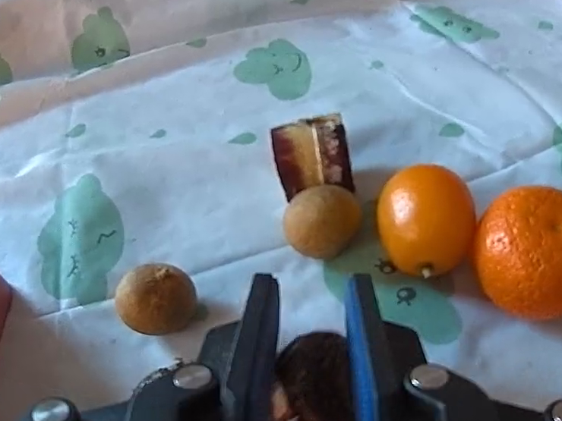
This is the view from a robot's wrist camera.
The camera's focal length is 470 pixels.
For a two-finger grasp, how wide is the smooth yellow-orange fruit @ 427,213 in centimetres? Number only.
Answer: 3.3
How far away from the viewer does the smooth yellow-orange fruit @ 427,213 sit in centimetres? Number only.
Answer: 14.5
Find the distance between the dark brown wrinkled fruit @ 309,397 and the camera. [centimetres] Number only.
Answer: 10.3
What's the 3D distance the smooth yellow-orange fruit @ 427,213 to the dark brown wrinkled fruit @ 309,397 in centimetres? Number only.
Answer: 7.0
